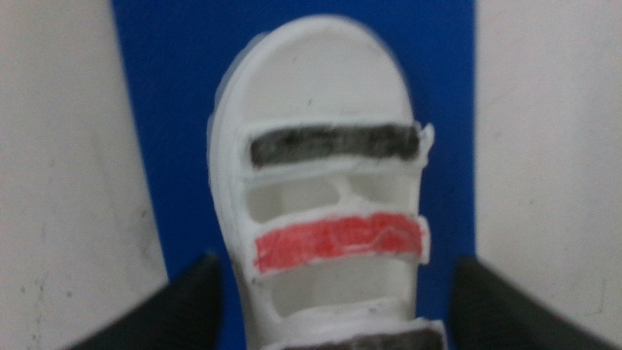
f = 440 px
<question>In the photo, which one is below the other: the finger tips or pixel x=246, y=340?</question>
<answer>Pixel x=246, y=340.</answer>
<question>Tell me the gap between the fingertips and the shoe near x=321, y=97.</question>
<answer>Roughly 5.3 cm.</answer>
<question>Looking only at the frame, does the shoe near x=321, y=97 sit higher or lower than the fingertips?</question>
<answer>Higher.</answer>
